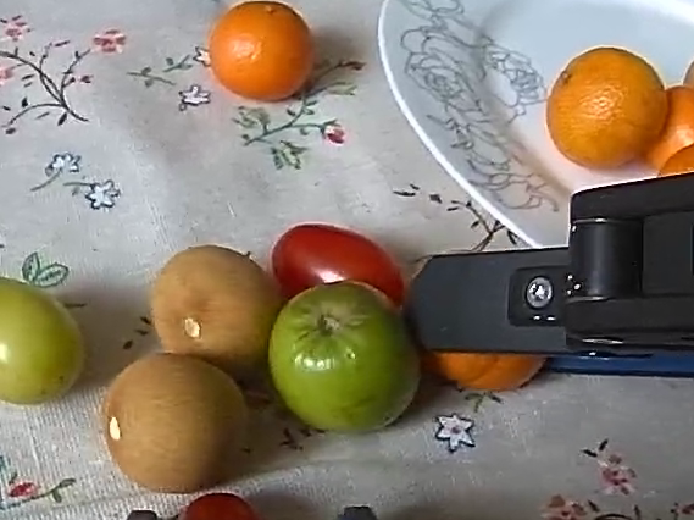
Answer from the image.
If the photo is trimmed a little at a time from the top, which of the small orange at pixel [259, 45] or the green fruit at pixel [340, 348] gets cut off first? The small orange
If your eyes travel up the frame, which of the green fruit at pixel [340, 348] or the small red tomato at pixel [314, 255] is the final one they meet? The small red tomato
